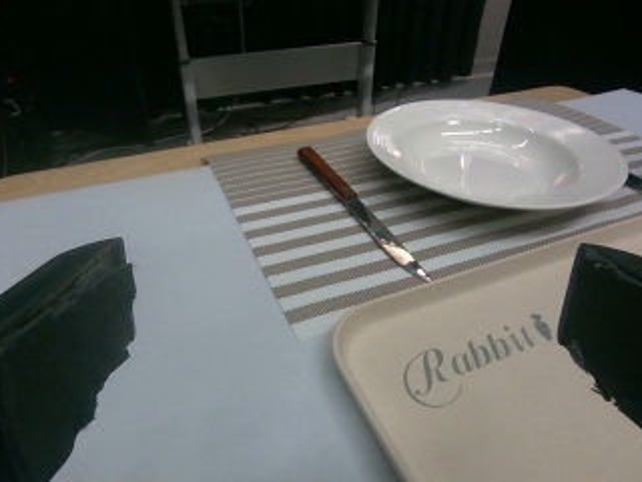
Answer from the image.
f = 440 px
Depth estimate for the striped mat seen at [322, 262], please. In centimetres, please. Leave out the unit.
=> 30.4
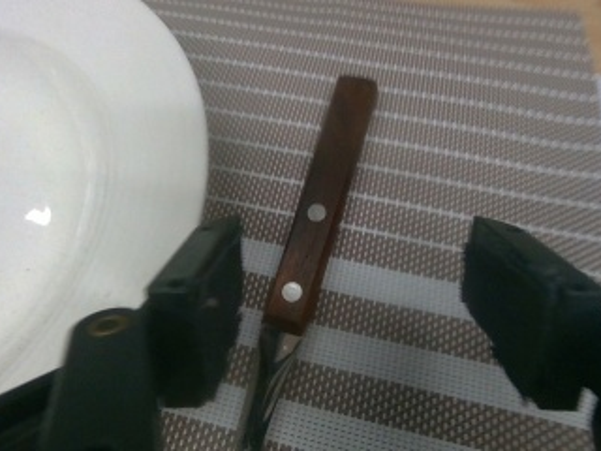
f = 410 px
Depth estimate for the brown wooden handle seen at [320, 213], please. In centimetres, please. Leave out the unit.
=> 13.1
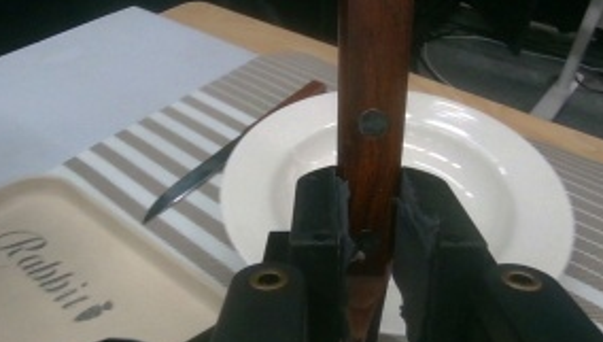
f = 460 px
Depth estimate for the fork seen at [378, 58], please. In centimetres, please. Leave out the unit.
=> 7.9
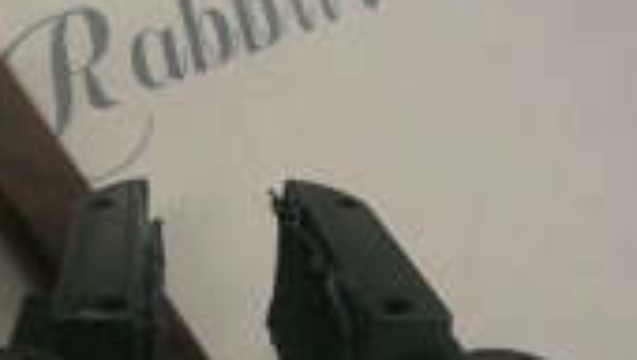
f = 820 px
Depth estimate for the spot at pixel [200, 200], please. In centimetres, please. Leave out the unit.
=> 14.2
